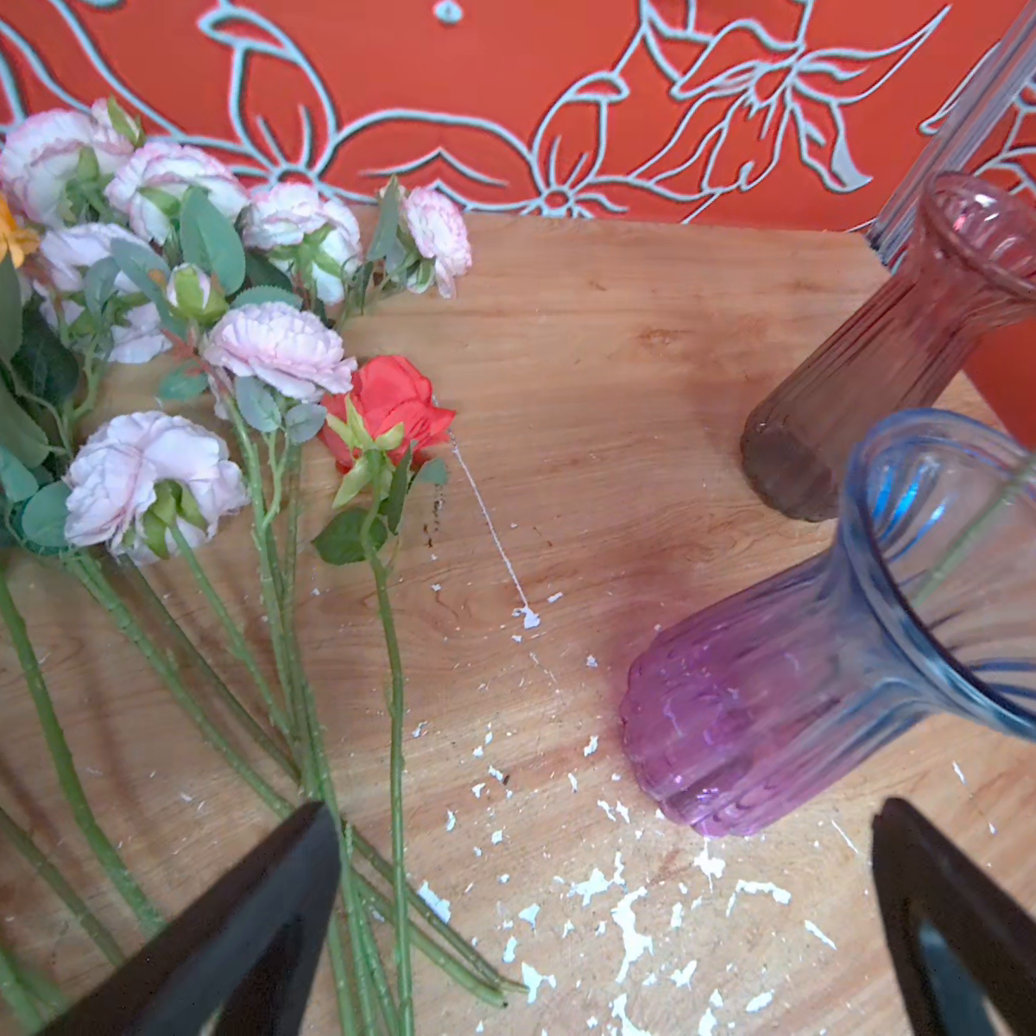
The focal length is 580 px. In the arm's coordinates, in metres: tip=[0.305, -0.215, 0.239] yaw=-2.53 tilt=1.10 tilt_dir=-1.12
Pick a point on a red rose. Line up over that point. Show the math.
Red rose: at (388, 394)
Going straight down, the gripper lands at: (453, 897)
Gap right in the image: about -0.074 m
Gap up in the image: about 0.231 m
Image right, in the arm's axes = (cos(yaw), sin(yaw)) = (cos(-2.53), sin(-2.53)) = (-0.819, -0.574)
Image up, in the arm's axes = (-sin(yaw), cos(yaw)) = (0.574, -0.819)
Move = gap right * image right + gap up * image up = -0.074 * (-0.819, -0.574) + 0.231 * (0.574, -0.819) = (0.193, -0.147) m
Target = tip + move = (0.305, -0.215) + (0.193, -0.147) = (0.498, -0.362) m
Distance to move = sqrt(0.193^2 + (-0.147)^2) = 0.243 m
Lined up to begin with (within 0.02 m)? 0.243 >= 0.02, so no
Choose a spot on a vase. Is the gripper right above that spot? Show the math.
Vase: at (987, 268)
Going straight down, the gripper lands at: (453, 897)
Gap right in the image: about 0.209 m
Gap up in the image: about 0.243 m
Image right, in the arm's axes = (cos(yaw), sin(yaw)) = (cos(-2.53), sin(-2.53)) = (-0.819, -0.574)
Image up, in the arm's axes = (-sin(yaw), cos(yaw)) = (0.574, -0.819)
Move = gap right * image right + gap up * image up = 0.209 * (-0.819, -0.574) + 0.243 * (0.574, -0.819) = (-0.032, -0.319) m
Target = tip + move = (0.305, -0.215) + (-0.032, -0.319) = (0.273, -0.534) m
Distance to move = sqrt((-0.032)^2 + (-0.319)^2) = 0.321 m
Lined up (within 0.02 m)? 0.321 >= 0.02, so no
